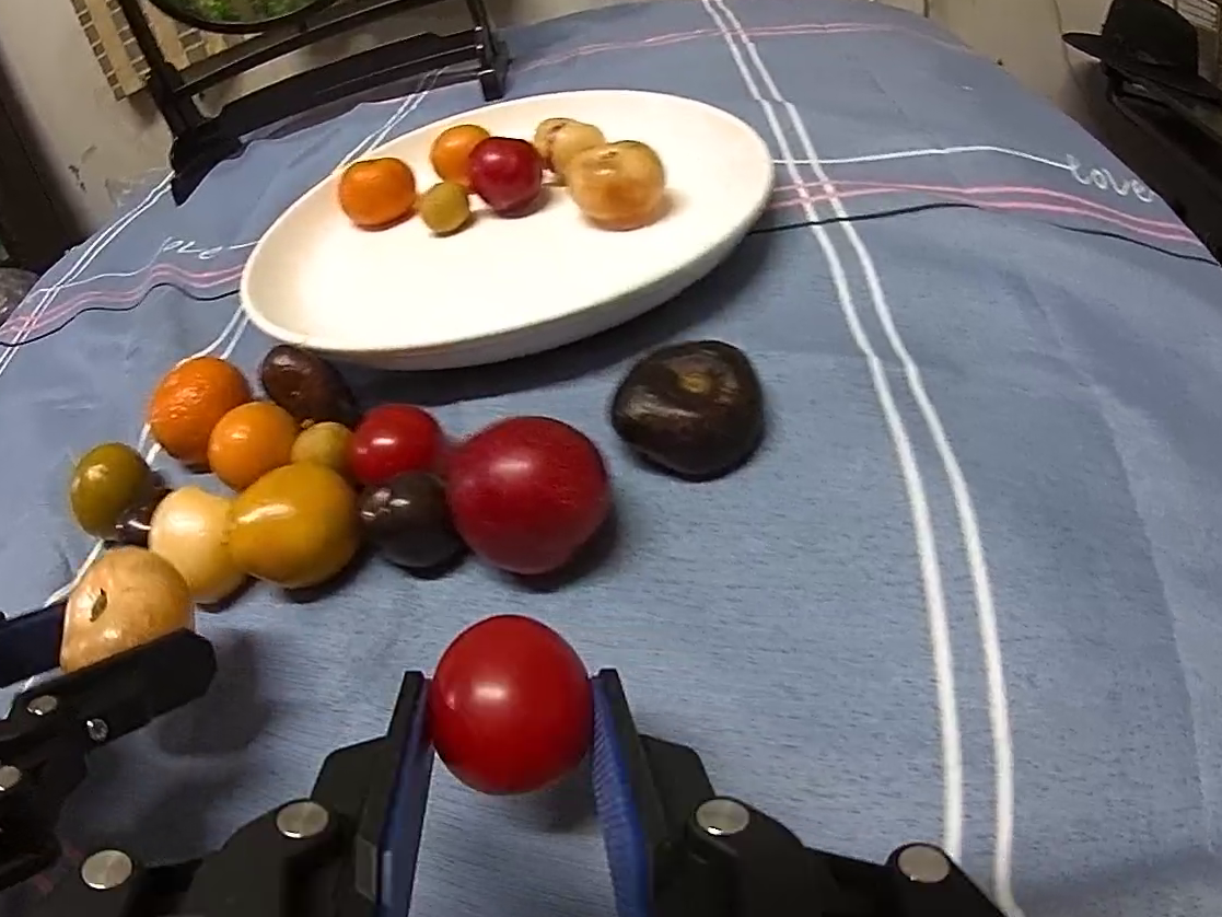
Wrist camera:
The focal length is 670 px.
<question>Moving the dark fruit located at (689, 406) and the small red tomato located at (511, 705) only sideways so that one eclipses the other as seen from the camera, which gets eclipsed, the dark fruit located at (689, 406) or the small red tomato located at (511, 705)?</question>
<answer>the dark fruit</answer>
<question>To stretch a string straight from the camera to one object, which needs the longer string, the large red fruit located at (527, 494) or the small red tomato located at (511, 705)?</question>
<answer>the large red fruit</answer>
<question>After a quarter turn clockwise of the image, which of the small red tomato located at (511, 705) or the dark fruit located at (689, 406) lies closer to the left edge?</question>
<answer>the small red tomato</answer>
